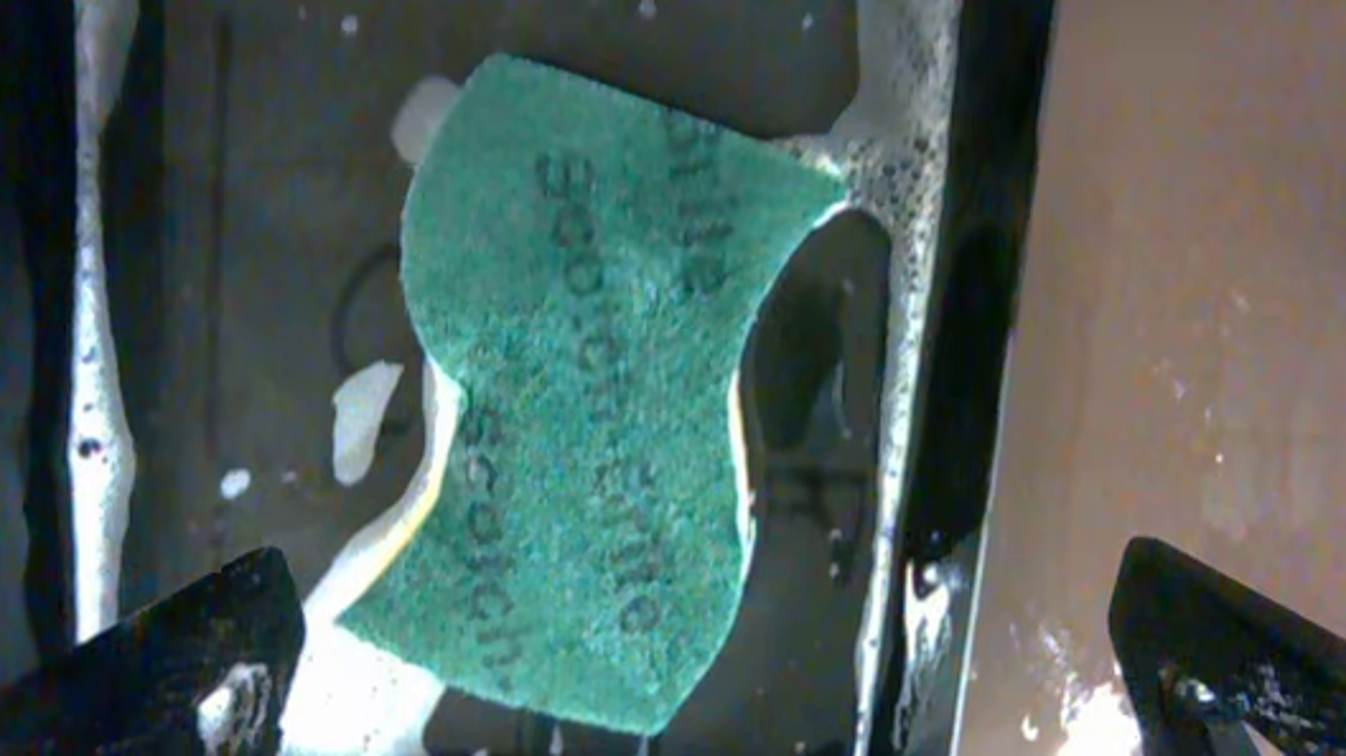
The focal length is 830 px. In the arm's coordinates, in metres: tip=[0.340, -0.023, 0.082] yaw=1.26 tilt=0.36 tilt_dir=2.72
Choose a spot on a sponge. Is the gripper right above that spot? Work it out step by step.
Sponge: at (596, 426)
Spot straight below the gripper: (693, 450)
Error right in the picture ≈ -0.018 m
Error up in the picture ≈ 0.005 m
Picture right, in the arm's axes = (cos(yaw), sin(yaw)) = (cos(1.26), sin(1.26)) = (0.306, 0.952)
Picture up, in the arm's axes = (-sin(yaw), cos(yaw)) = (-0.952, 0.306)
Move = error right × picture right + error up × picture up = -0.018 × (0.306, 0.952) + 0.005 × (-0.952, 0.306) = (-0.010, -0.016) m
Target = tip + move = (0.340, -0.023) + (-0.010, -0.016) = (0.330, -0.039) m
Length of the move = √((-0.010)² + (-0.016)²) = 0.019 m
Lined up (within 0.02 m)? 0.019 < 0.02, so yes
